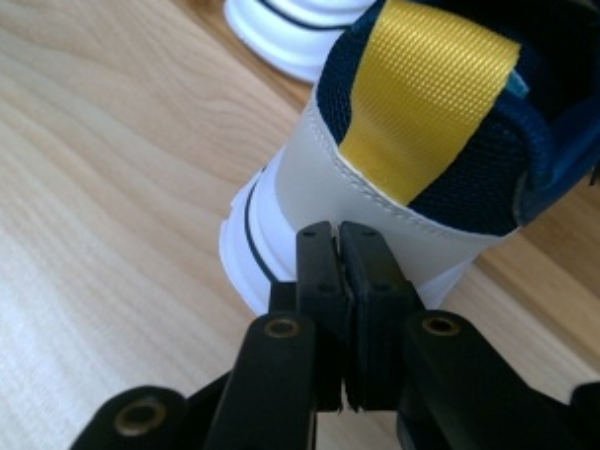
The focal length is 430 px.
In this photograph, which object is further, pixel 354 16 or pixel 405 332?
pixel 354 16

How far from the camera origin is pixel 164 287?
16.8cm

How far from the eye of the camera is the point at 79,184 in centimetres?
18.0

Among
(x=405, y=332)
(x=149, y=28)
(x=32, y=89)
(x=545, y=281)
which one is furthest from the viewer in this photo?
(x=149, y=28)

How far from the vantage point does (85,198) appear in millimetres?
178

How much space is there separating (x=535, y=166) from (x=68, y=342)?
16.0 centimetres

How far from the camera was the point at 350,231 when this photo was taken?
0.343ft

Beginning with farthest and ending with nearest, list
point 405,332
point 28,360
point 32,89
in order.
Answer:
point 32,89 → point 28,360 → point 405,332

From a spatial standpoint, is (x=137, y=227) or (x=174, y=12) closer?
(x=137, y=227)

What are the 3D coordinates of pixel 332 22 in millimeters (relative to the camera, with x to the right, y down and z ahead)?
(13, -83, 176)

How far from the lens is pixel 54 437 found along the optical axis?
5.68 inches

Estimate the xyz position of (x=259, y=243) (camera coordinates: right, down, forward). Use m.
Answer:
(-0.014, 0.007, 0.150)

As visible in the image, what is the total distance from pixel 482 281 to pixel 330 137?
0.388 ft

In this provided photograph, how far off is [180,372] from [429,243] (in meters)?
0.103

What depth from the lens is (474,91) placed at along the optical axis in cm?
7.6

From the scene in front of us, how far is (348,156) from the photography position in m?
0.098

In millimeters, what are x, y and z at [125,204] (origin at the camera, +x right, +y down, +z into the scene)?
(-73, -9, 179)

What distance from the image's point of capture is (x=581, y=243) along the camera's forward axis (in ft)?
0.623

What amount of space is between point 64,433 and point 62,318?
1.56 inches

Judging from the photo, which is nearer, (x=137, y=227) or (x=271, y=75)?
(x=137, y=227)

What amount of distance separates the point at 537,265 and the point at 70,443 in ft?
0.619

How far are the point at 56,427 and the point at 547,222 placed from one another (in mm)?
213

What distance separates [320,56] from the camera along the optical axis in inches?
7.19
